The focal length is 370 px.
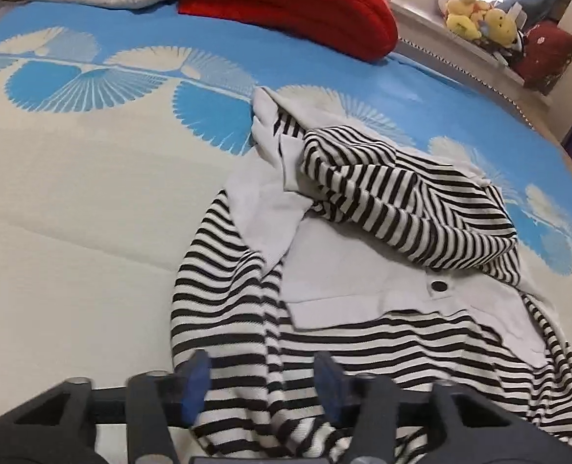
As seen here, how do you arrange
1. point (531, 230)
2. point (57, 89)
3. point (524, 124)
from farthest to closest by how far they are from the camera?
point (524, 124) > point (531, 230) > point (57, 89)

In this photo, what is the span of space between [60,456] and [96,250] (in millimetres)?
264

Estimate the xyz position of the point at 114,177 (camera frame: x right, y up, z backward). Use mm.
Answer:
(-173, 59, -340)

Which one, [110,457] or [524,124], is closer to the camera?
[110,457]

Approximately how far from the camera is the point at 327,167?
39.6 centimetres

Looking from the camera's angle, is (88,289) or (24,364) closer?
(24,364)

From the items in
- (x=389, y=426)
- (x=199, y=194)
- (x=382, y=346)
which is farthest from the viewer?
(x=199, y=194)

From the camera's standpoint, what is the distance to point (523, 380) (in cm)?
31.7

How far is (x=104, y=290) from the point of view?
265 millimetres

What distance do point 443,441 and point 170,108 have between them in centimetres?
48.7

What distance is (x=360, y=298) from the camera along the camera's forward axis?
32.8cm

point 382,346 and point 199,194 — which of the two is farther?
point 199,194

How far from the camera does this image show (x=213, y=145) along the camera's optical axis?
42.4cm

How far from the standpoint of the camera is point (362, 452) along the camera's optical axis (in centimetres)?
6.0

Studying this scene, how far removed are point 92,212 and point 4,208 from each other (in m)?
0.10

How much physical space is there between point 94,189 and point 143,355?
0.18 meters

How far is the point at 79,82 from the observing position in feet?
1.48

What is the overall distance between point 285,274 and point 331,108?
1.303 ft

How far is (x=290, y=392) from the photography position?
0.797 feet

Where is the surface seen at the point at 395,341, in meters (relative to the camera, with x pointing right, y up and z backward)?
(0.100, -0.096, -0.307)

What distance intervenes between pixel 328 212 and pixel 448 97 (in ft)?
2.61

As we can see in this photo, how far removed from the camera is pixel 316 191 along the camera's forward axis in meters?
0.41

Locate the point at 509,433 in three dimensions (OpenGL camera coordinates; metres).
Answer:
(0.050, -0.042, -0.060)
